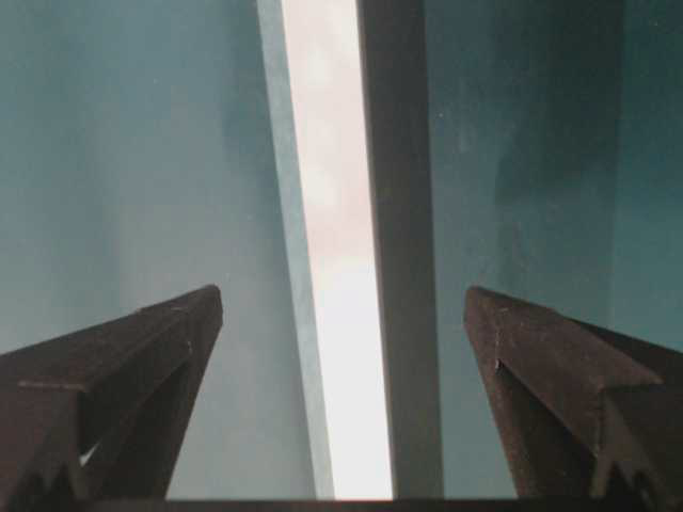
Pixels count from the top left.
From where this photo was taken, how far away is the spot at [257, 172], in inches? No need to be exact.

8in

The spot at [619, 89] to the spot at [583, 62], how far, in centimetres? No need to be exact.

1cm

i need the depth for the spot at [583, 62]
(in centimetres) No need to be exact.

18cm

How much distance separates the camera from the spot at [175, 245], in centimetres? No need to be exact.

20cm

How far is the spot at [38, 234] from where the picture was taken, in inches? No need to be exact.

8in

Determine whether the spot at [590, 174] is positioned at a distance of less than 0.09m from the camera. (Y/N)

N

